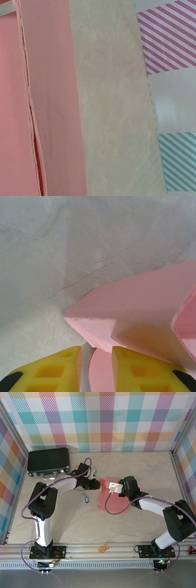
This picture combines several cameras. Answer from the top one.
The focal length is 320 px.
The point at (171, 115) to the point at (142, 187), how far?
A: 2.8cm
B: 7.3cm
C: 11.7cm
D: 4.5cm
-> C
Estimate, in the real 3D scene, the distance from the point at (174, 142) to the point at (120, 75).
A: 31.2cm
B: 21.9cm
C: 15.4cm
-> C
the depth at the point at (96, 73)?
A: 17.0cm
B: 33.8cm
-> B
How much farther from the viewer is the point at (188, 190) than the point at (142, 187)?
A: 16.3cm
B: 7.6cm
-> B
